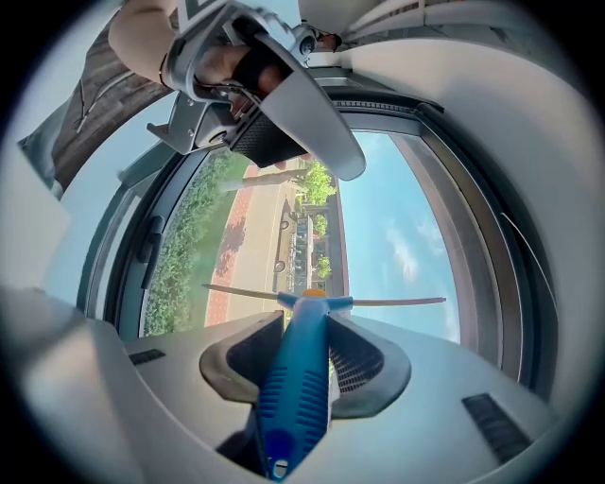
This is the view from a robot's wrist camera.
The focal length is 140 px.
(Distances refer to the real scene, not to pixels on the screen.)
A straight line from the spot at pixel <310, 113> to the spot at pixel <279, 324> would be 137 mm long.
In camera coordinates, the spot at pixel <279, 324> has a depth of 95 mm.
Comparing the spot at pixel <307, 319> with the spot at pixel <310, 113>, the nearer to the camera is the spot at pixel <310, 113>.
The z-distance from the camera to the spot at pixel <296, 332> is 86 mm.
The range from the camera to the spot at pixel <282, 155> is 119 mm.
